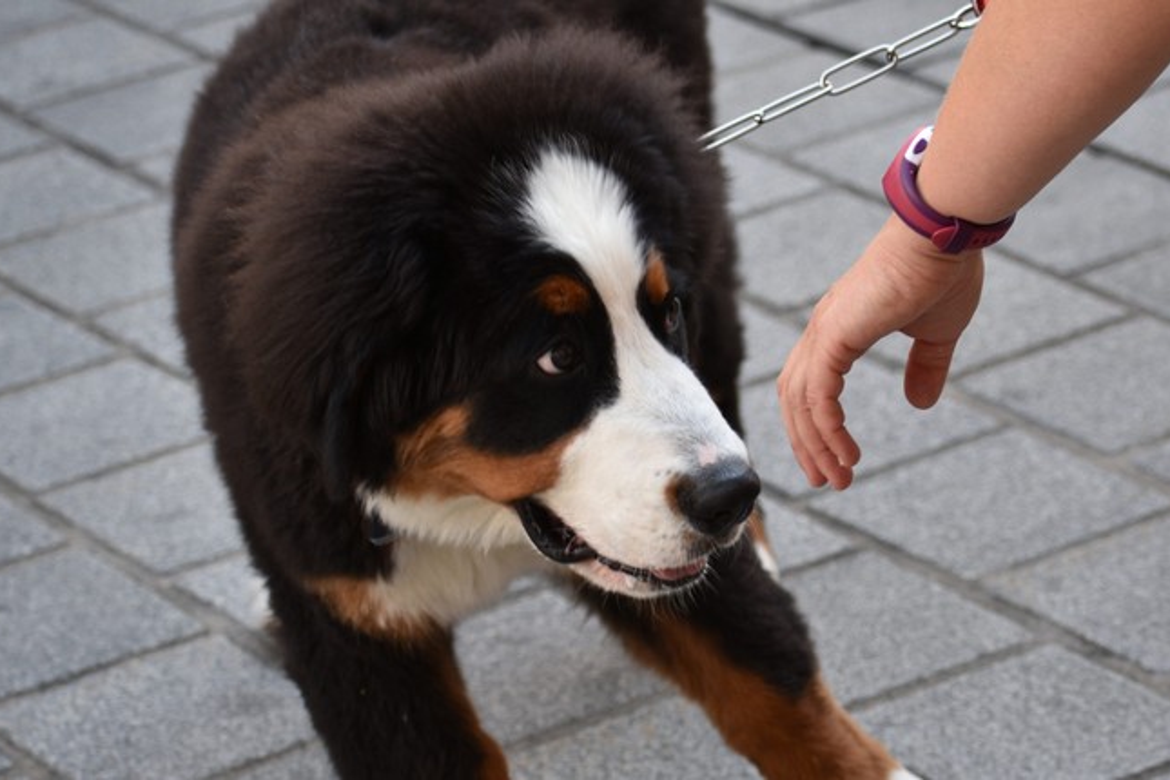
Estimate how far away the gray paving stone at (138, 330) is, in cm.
494.9
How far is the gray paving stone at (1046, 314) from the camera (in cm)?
475.4
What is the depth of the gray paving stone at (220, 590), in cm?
402.3
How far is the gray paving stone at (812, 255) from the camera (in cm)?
513.7
